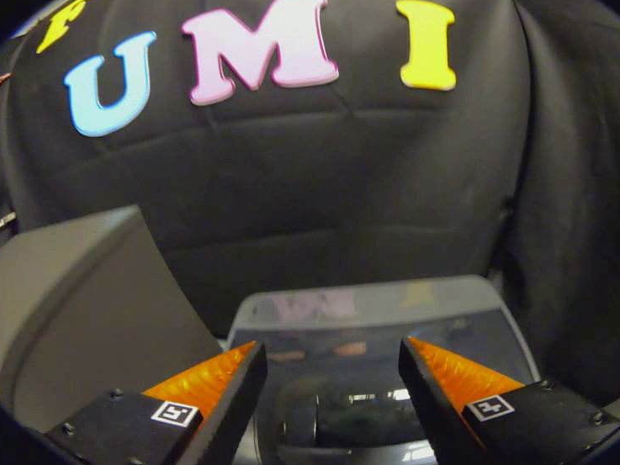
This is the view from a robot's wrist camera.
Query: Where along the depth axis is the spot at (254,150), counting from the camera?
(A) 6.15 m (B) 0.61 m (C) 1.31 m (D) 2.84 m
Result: B
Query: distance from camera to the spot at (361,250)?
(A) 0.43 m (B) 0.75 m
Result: B
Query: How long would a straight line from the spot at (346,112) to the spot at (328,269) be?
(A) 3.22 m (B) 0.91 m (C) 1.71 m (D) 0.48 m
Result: D
